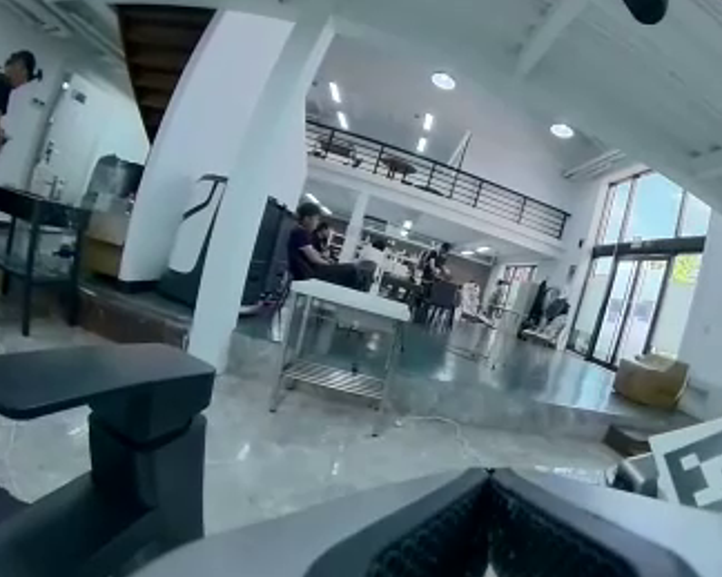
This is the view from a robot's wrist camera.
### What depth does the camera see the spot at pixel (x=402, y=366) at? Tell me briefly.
It's roughly 2.70 meters from the lens.

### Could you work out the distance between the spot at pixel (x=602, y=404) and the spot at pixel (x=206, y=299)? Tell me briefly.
Just about 3.47 meters.

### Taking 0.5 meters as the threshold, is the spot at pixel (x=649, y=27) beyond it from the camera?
yes

